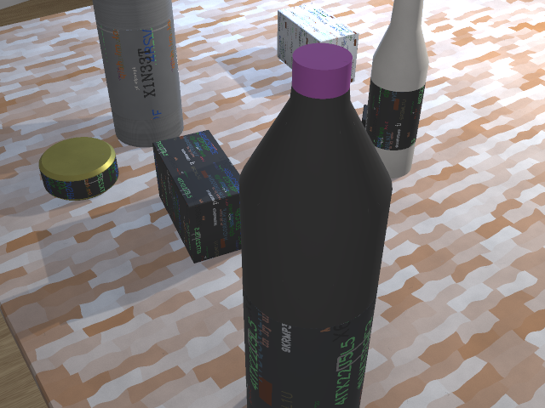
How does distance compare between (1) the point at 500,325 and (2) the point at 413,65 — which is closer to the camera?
(1) the point at 500,325

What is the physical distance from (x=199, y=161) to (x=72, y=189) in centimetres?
15.7

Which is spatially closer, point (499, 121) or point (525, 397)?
point (525, 397)

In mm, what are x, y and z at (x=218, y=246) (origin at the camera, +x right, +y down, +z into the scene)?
(-54, 43, 655)

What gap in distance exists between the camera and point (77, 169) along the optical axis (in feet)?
2.362

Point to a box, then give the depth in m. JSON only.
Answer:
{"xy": [199, 194], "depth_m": 0.624}

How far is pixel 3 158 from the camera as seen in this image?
79.7cm

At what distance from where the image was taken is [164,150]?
68.1cm

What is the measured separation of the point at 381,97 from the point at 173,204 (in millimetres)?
252

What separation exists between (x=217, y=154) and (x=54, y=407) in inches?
11.35

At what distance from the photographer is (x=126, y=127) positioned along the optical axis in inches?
31.62

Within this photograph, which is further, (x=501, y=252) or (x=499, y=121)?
(x=499, y=121)

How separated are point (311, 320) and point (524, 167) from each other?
1.641 ft

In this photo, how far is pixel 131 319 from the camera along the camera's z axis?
599 millimetres

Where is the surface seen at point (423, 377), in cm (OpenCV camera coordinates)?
(12.7, 14.6, 55.0)

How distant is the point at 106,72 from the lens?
772 mm

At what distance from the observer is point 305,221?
34.2 centimetres

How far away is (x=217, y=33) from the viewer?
1.077 meters
